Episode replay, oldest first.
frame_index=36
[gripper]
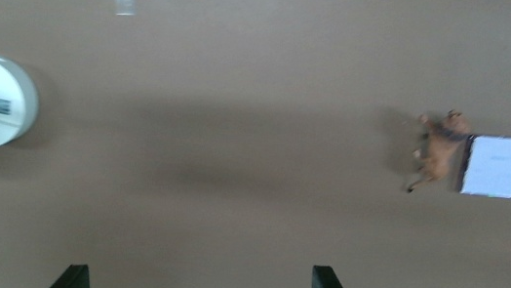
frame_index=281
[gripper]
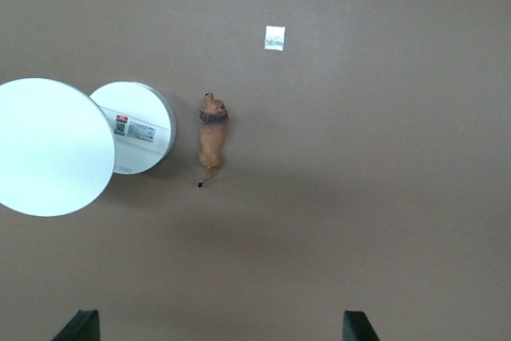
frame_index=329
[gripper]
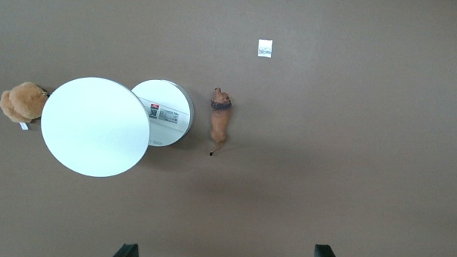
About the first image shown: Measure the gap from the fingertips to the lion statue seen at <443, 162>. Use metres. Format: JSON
{"value_m": 0.439}
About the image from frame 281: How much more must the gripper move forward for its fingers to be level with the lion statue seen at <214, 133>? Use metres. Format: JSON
{"value_m": 0.341}
